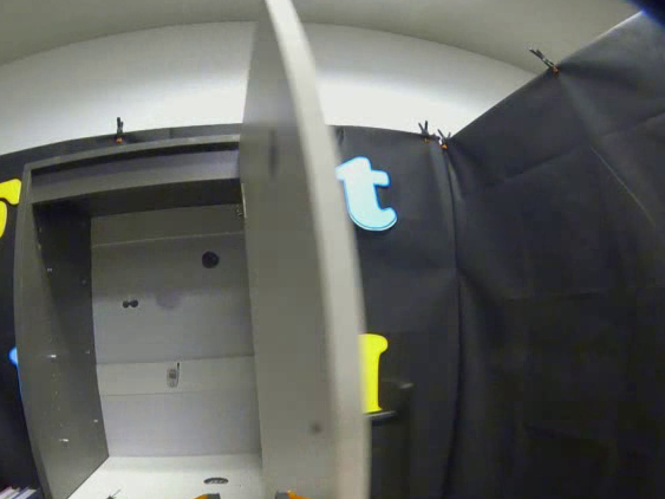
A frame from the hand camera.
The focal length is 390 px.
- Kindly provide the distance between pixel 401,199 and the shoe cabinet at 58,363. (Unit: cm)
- 110.9 cm
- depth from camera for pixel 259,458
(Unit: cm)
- 63.7 cm
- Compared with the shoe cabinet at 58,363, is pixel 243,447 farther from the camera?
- yes
